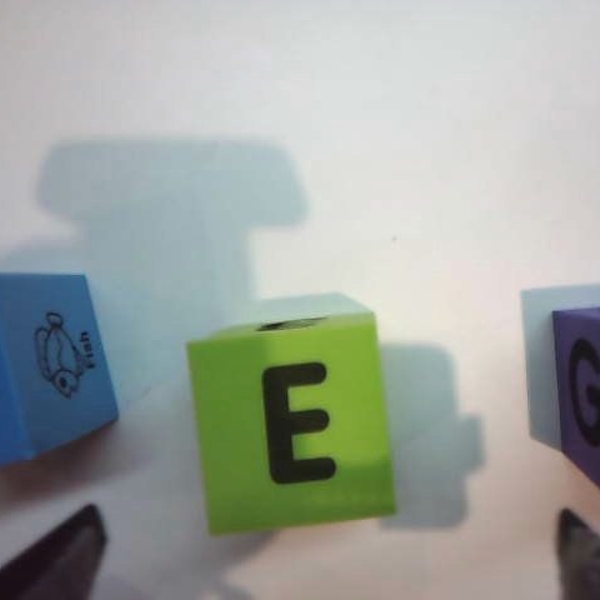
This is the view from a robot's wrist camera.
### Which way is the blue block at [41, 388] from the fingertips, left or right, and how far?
0.084 metres left

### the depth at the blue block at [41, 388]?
0.156 metres

